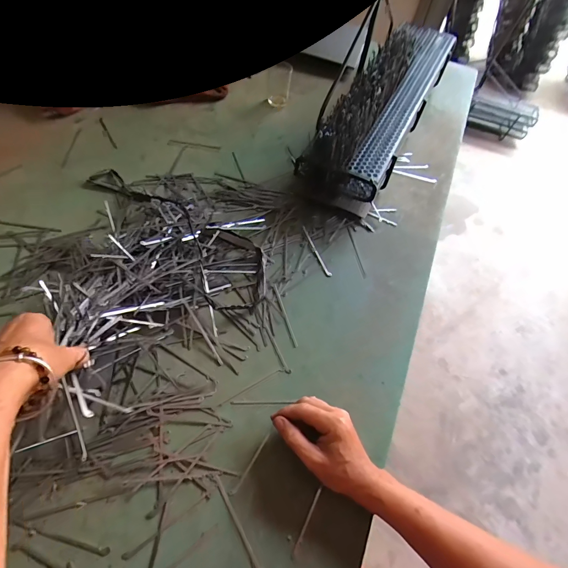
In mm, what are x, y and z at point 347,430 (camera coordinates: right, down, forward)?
(69, 159, 363)

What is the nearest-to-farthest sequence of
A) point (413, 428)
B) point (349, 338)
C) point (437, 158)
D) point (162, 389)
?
point (162, 389), point (349, 338), point (437, 158), point (413, 428)

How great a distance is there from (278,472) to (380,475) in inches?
4.66

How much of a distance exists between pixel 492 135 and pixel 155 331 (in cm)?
226.0

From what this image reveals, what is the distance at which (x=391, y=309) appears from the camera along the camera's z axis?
0.515 meters

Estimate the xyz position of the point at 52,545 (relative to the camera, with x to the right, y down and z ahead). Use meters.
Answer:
(-0.243, 0.274, 0.349)

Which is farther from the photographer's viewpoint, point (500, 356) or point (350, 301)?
point (500, 356)

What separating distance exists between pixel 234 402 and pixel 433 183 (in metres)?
0.579

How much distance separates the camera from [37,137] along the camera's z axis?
678 mm

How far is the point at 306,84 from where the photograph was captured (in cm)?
86.0

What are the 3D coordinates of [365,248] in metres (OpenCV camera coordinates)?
(0.144, -0.062, 0.585)

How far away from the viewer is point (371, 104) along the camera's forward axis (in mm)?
602

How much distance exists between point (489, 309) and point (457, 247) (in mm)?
298

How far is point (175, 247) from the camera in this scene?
0.506 metres

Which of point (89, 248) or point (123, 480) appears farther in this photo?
point (89, 248)

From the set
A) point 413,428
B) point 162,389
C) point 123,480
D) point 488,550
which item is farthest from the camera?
point 413,428

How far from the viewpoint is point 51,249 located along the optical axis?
1.752 ft

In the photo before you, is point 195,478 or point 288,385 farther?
point 288,385

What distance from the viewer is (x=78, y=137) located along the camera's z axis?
68.4cm

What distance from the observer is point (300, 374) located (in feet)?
1.513

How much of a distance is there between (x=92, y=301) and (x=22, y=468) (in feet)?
0.659

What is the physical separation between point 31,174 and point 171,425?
0.553 meters

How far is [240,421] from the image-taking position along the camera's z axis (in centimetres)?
42.3
